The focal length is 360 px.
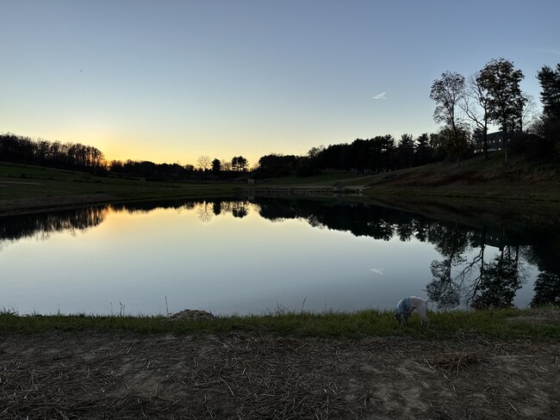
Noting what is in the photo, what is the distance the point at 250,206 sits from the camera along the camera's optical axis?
57.8 metres

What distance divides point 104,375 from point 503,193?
51033mm

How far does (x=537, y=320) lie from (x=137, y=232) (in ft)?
82.6

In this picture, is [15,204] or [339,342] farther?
[15,204]

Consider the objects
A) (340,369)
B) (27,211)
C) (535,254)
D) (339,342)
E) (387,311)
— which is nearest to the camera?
(340,369)

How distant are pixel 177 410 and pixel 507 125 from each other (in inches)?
2626

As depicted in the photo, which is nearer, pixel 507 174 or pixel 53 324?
pixel 53 324

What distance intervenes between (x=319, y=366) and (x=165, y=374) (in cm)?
221

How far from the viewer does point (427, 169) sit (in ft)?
229

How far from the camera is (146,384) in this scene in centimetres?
489

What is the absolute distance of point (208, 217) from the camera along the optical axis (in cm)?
4047

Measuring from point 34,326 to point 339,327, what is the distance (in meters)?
5.93

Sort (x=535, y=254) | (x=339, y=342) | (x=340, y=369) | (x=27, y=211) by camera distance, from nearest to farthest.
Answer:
(x=340, y=369) → (x=339, y=342) → (x=535, y=254) → (x=27, y=211)

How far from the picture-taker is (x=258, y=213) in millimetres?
45688

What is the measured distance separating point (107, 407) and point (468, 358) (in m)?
4.99

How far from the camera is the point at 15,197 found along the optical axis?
43.8m

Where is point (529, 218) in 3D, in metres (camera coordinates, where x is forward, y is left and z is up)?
(29.00, -19.83, -0.65)

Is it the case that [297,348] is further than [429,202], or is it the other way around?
[429,202]

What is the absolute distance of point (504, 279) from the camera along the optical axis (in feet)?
46.2

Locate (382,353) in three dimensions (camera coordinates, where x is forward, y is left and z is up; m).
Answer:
(5.85, -1.65, -2.30)

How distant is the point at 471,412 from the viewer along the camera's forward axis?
4.22 metres

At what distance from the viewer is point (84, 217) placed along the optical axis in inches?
1442

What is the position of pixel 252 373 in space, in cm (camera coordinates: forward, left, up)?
(516, 38, -231)
